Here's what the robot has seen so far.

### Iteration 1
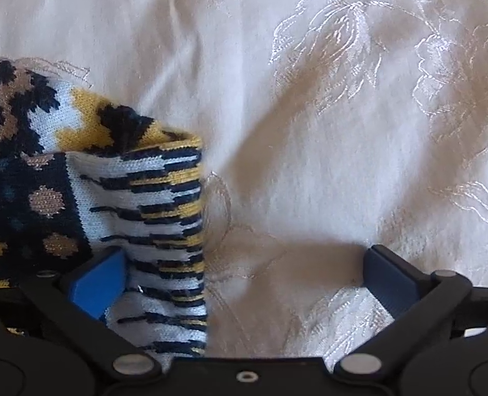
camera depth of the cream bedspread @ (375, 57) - 14.9 cm
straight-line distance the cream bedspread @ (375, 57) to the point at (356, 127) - 3.5 cm
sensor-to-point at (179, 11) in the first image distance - 14.0 cm

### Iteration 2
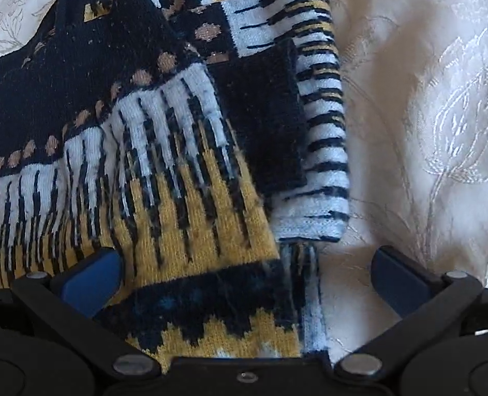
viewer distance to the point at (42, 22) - 23.1 cm
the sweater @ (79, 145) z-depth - 17.7 cm
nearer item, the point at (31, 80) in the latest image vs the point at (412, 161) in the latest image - the point at (412, 161) in the latest image
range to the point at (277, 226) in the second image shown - 13.6 cm
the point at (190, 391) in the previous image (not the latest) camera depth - 5.4 cm
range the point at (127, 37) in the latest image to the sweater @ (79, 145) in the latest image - 6.2 cm
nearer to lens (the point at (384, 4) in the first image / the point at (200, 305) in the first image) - the point at (200, 305) in the first image
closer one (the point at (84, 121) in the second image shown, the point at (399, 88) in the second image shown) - the point at (399, 88) in the second image shown
